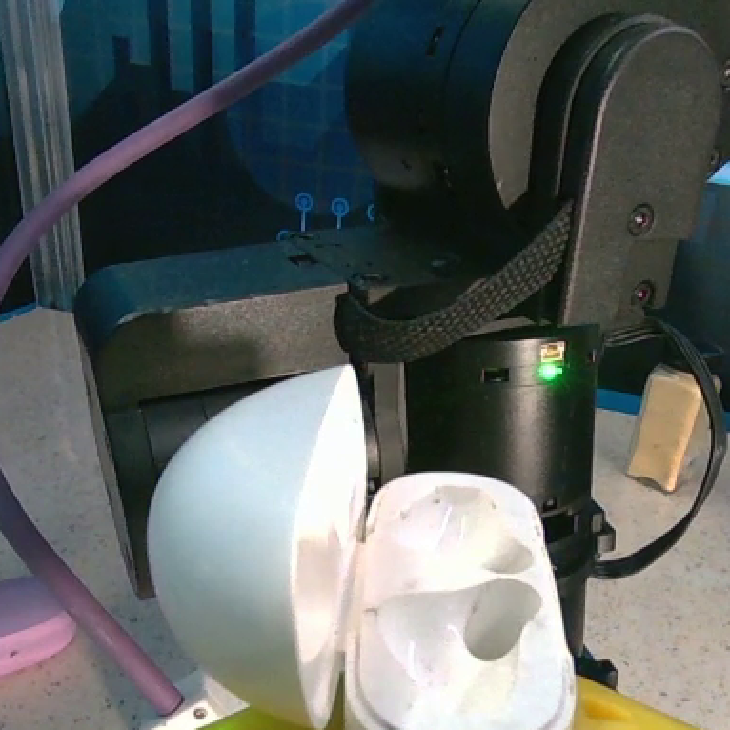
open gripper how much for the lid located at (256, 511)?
roughly 1.9 centimetres
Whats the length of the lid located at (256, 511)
roughly 2.8 centimetres
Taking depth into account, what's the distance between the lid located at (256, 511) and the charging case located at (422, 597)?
roughly 1.9 centimetres
